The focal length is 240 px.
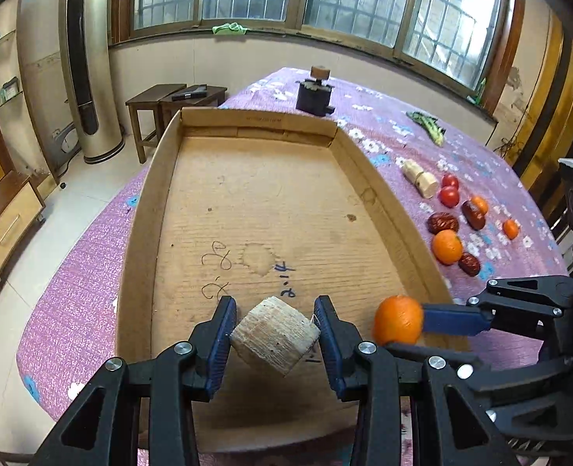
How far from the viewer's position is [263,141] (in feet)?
0.926

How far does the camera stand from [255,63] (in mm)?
1152

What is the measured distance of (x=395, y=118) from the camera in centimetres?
49.3

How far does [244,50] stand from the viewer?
43.18 inches

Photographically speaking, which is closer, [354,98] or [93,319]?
[93,319]

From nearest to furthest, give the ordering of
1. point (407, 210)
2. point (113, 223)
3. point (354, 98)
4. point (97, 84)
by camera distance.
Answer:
point (113, 223) < point (407, 210) < point (354, 98) < point (97, 84)

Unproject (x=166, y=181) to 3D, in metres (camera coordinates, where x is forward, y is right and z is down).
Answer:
(0.188, -0.103, -0.045)

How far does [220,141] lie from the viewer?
0.263m

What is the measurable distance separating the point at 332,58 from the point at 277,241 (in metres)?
1.344

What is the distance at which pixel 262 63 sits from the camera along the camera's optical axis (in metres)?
1.152

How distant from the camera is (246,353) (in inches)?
3.68

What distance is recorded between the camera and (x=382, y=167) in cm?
31.2

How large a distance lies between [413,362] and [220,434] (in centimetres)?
10.2

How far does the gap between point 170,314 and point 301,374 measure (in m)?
0.087

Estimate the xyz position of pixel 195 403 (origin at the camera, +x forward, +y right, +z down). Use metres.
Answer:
(0.100, -0.048, 0.092)

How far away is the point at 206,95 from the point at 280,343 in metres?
1.400

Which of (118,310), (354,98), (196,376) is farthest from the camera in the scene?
(354,98)

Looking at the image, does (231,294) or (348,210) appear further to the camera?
(348,210)

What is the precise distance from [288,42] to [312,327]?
144.9cm

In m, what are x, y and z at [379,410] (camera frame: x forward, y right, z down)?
(0.049, 0.026, 0.048)

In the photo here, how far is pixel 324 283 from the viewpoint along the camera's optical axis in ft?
0.549

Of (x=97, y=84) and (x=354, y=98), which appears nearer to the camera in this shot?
(x=354, y=98)

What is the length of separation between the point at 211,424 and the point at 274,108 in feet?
1.358
